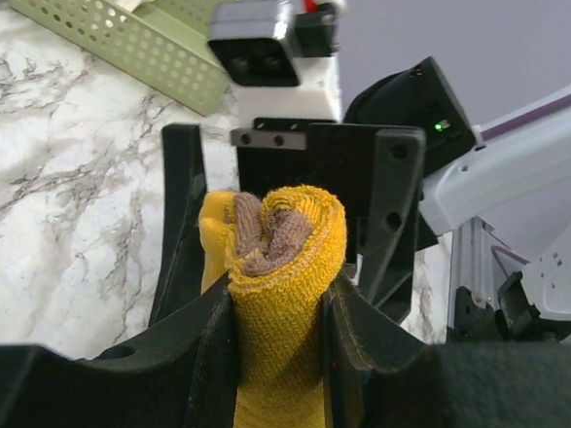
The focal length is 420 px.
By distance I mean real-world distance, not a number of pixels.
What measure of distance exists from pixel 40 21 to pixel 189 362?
600 millimetres

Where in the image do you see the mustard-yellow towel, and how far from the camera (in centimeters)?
[277, 239], 12.1 centimeters

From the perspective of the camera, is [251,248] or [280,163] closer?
[251,248]

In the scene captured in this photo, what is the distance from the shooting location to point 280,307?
0.363 feet

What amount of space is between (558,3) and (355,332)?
0.684 meters

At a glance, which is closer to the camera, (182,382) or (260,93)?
(182,382)

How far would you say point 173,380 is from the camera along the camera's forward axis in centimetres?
6.1

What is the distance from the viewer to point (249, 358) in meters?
0.117

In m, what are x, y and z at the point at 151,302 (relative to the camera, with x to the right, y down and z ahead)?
(-0.122, 0.081, 0.389)

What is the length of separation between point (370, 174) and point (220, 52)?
0.313ft

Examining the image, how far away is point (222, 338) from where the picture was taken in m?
0.096

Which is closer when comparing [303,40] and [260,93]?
[303,40]

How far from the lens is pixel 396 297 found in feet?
0.740

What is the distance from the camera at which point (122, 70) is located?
556 mm

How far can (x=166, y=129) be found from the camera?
229 millimetres

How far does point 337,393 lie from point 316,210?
0.058 metres

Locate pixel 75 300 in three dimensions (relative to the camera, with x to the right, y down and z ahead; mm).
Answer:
(-175, 72, 358)

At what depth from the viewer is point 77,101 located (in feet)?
1.606
